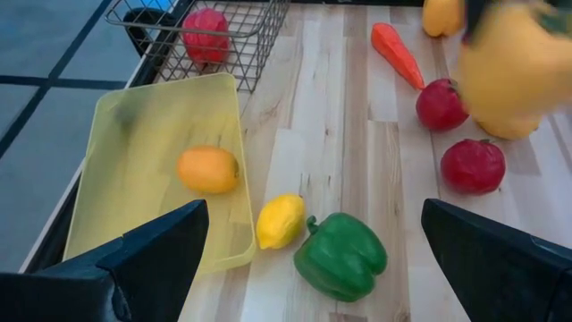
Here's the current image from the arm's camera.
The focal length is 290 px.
Question: Poking the carrot @ [388, 45] so it moves toward the image's vertical centre line: right or left side?
A. right B. left
Answer: A. right

Question: Project the centers of the yellow lemon @ [282, 214] and the carrot @ [388, 45] onto the image's horizontal axis. Which end of the resulting interval, right or left, comes from the carrot @ [388, 45]?
A. left B. right
Answer: B. right

Question: Using a camera frame where z increases straight out from the lens, is the z value of the green pepper @ [340, 258] smaller than that of the carrot @ [388, 45]?
A. no B. yes
Answer: B. yes

